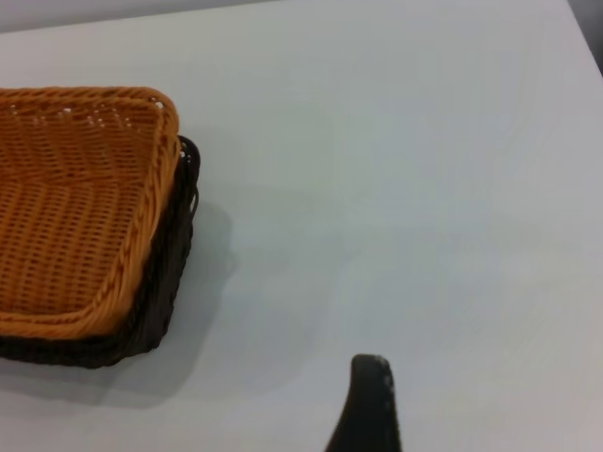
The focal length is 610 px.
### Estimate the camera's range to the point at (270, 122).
631 mm

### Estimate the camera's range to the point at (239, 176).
598 mm

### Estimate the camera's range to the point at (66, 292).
492 mm

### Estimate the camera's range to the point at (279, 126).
627 mm

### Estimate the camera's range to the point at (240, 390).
485 mm

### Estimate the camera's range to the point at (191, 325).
520 mm

